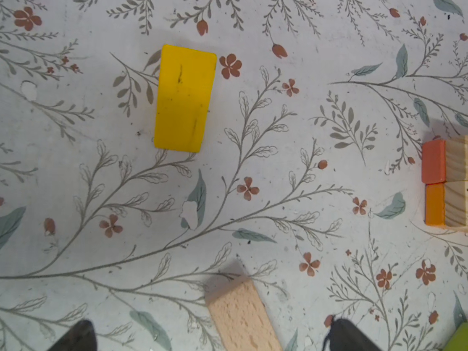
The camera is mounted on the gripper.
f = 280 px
If a cloth were dragged sideways across the view toward the left, which would be the final one it met, the orange block at (434, 169) or the yellow block at (187, 66)?
a) the orange block b) the yellow block
Answer: b
Consider two statements: the orange block at (434, 169) is to the right of the yellow block at (187, 66), and the orange block at (434, 169) is to the left of the yellow block at (187, 66). Which statement holds, the first claim or the second claim?
a) the first claim b) the second claim
Answer: a
